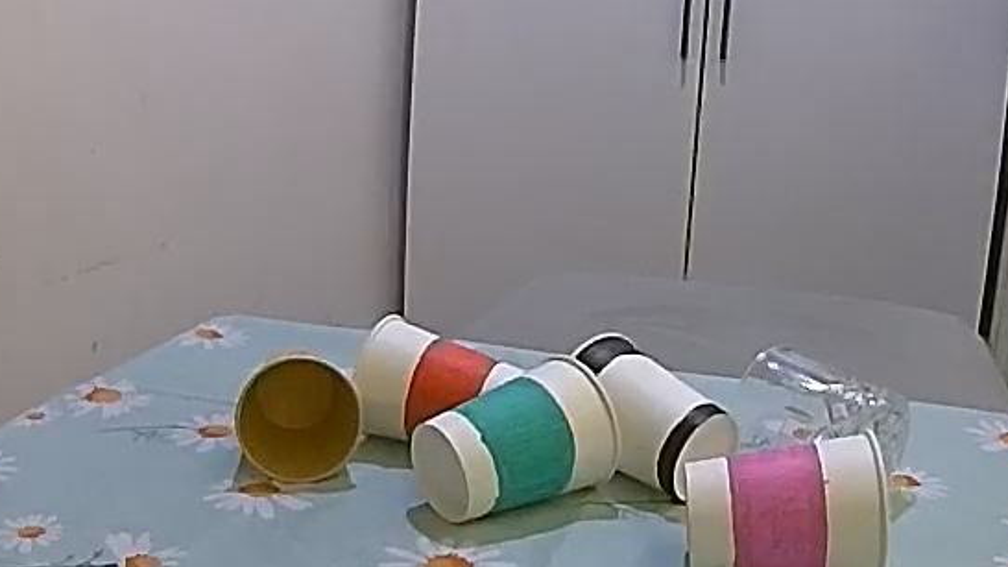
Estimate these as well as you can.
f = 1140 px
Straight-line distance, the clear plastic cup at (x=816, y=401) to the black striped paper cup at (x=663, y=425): 9.1 cm.
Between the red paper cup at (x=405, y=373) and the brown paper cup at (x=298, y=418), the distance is 6.8 cm.
